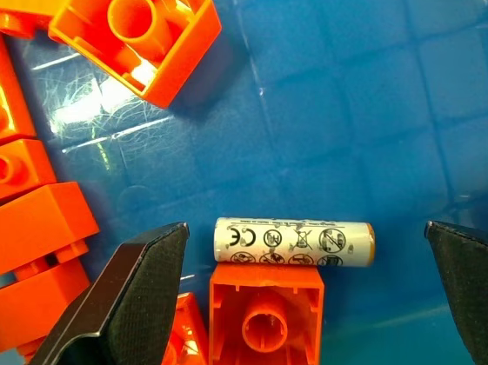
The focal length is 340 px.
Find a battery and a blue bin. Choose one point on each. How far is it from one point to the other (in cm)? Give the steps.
Battery: pixel (244, 241), depth ≈ 10.5 cm
Blue bin: pixel (382, 110), depth ≈ 11.0 cm
Gap across the image ≈ 6.0 cm
Depth gap = 11.0 − 10.5 = 0.5 cm
Distance = √(gap across the image² + depth gap²) = √(6.0² + 0.5²) = 6.0 cm
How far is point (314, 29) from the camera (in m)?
0.11
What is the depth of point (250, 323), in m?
0.10
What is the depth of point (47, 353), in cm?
5.6
